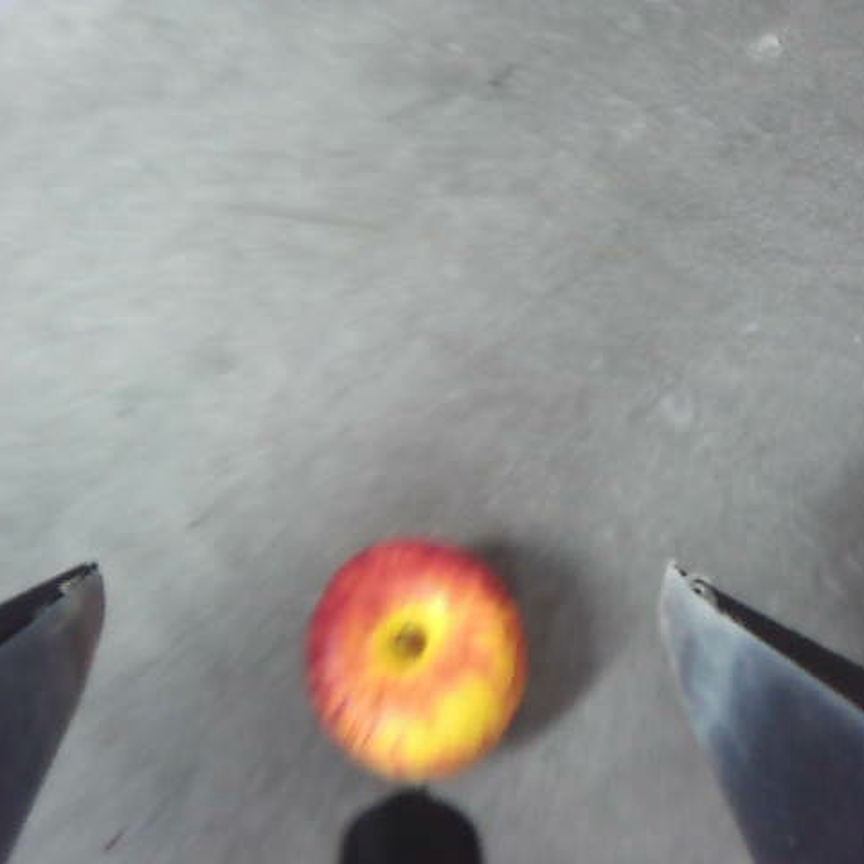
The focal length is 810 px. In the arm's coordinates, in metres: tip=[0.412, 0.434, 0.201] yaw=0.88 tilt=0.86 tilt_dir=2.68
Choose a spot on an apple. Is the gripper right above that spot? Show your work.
Apple: at (416, 647)
Going straight down, the gripper lands at: (499, 693)
Error right in the picture ≈ -0.024 m
Error up in the picture ≈ 0.013 m
Picture right, in the arm's axes = (cos(yaw), sin(yaw)) = (cos(0.88), sin(0.88)) = (0.637, 0.771)
Picture up, in the arm's axes = (-sin(yaw), cos(yaw)) = (-0.771, 0.637)
Move = error right × picture right + error up × picture up = -0.024 × (0.637, 0.771) + 0.013 × (-0.771, 0.637) = (-0.025, -0.010) m
Goal = tip + move = (0.412, 0.434) + (-0.025, -0.010) = (0.387, 0.424) m
Distance to move = √((-0.025)² + (-0.010)²) = 0.027 m
Lined up (within 0.02 m)? 0.027 ≥ 0.02, so no
